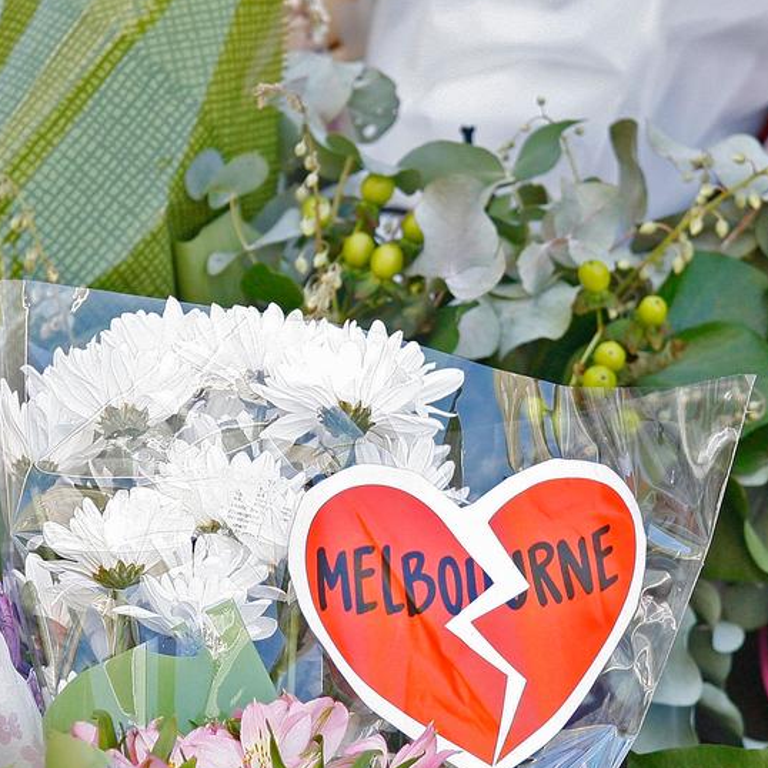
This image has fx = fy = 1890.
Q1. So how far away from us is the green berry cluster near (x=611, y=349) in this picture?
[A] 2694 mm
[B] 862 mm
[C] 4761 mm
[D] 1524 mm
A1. [B]

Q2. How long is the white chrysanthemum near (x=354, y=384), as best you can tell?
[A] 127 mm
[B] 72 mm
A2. [B]

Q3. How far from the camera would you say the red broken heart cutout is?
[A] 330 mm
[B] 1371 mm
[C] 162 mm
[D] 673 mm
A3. [D]

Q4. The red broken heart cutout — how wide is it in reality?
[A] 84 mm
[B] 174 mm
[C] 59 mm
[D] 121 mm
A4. [D]

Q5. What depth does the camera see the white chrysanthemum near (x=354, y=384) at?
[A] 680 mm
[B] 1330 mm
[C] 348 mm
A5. [A]

